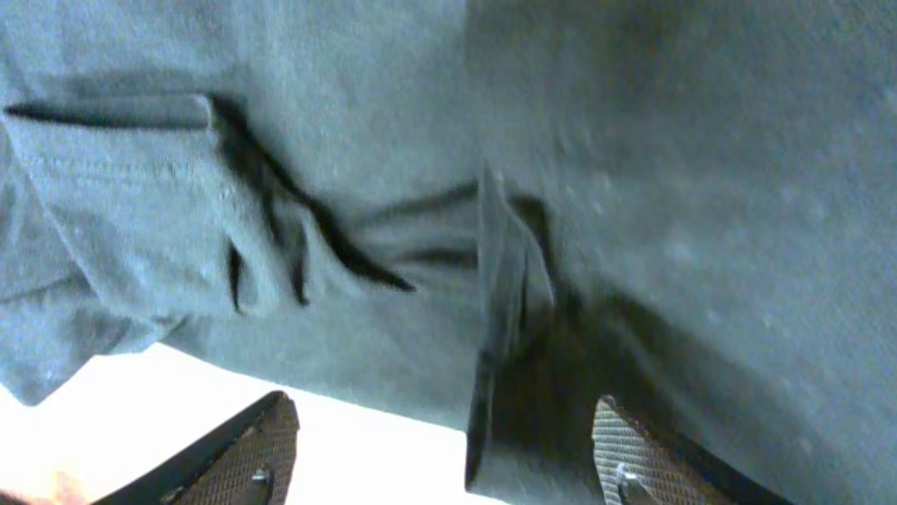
The lateral and vertical move bringing the gripper in line with the black cloth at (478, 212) is 10mm to the right and 23mm up.
In the gripper's forward direction, the gap from the tips to the black cloth measures 63mm.
